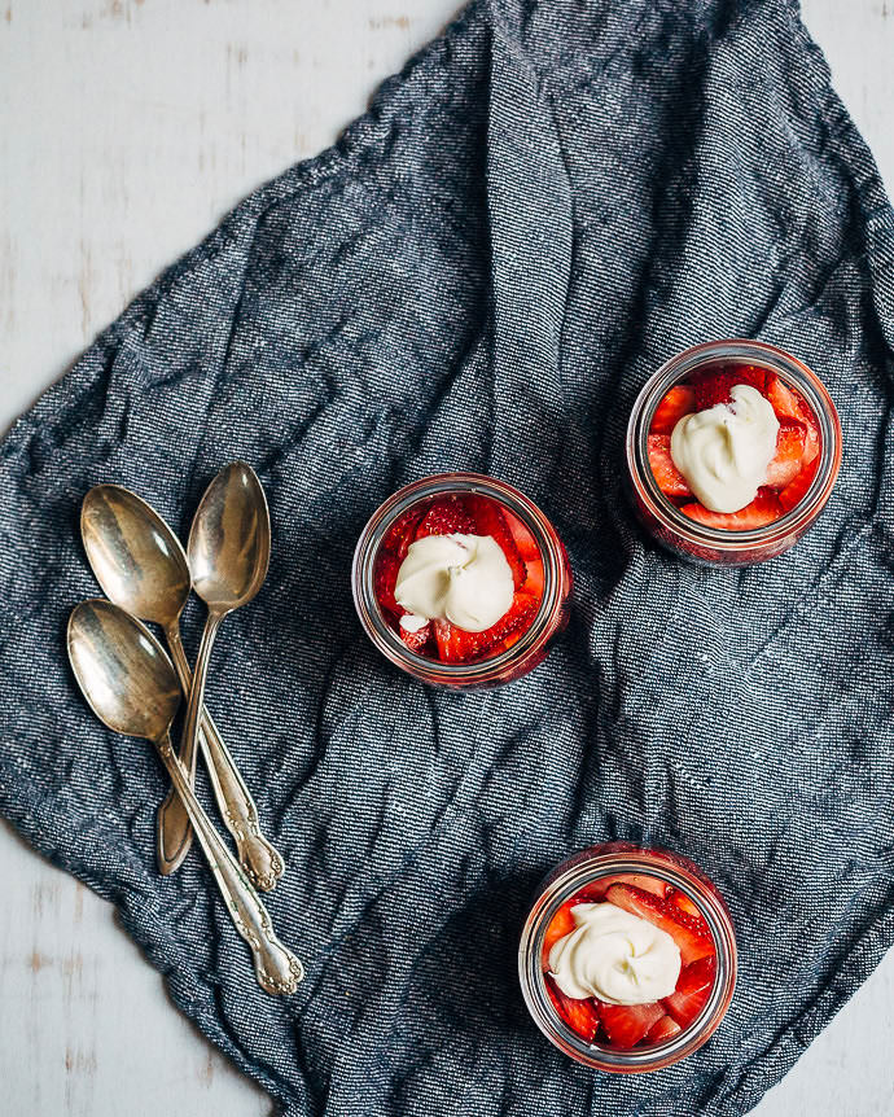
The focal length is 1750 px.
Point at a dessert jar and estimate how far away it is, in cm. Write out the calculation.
Position in the image: (724, 538)
Edge pixels: (696, 561), (766, 346)
Apparent size = √((766 − 696)² + (561 − 346)²) = 226 px
Physical size ≈ 8.3 cm
Distance = focal length × physical size ÷ apparent size = 1750 × 8.3 ÷ 226 = 64.3 cm
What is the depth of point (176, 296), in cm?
68.9
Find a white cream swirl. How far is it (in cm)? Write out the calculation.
Position in the image: (614, 956)
Edge pixels: (553, 946), (679, 969)
Apparent size = √((679 − 553)² + (969 − 946)²) = 128 px
Physical size ≈ 4.5 cm
Distance = focal length × physical size ÷ apparent size = 1750 × 4.5 ÷ 128 = 61.5 cm
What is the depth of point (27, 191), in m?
0.71
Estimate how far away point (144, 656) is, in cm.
67.2
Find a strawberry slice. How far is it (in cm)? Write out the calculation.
Position in the image: (665, 920)
Edge pixels: (612, 885), (713, 953)
Apparent size = √((713 − 612)² + (953 − 885)²) = 122 px
Physical size ≈ 4.4 cm
Distance = focal length × physical size ÷ apparent size = 1750 × 4.4 ÷ 122 = 63.1 cm
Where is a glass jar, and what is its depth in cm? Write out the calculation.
Position in the image: (588, 876)
Edge pixels: (622, 842), (630, 1073)
Apparent size = √((630 − 622)² + (1073 − 842)²) = 231 px
Physical size ≈ 8.3 cm
Distance = focal length × physical size ÷ apparent size = 1750 × 8.3 ÷ 231 = 62.9 cm
